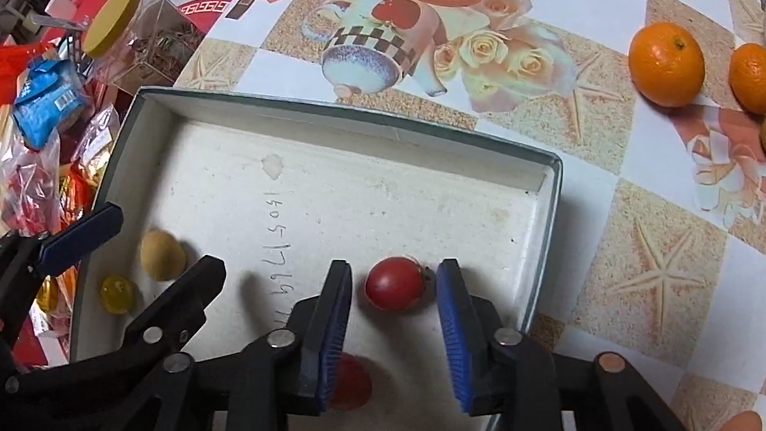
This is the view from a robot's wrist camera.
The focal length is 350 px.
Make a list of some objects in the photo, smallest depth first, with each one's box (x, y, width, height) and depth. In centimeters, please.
orange fruit: [628, 22, 77, 86], 10.6 cm
red cherry tomato: [329, 353, 44, 58], 10.7 cm
red cherry tomato: [365, 257, 59, 55], 11.7 cm
clear plastic bag: [71, 106, 50, 83], 36.6 cm

